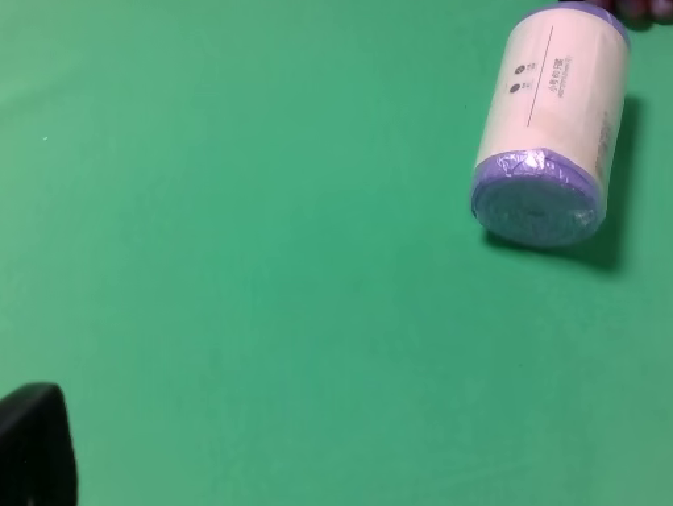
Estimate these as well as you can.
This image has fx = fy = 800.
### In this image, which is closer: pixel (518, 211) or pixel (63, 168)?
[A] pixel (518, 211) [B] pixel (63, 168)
A

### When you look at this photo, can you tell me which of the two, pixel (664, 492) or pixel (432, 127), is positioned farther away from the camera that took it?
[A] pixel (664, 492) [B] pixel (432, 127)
B

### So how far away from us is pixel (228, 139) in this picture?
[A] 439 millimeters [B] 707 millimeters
A

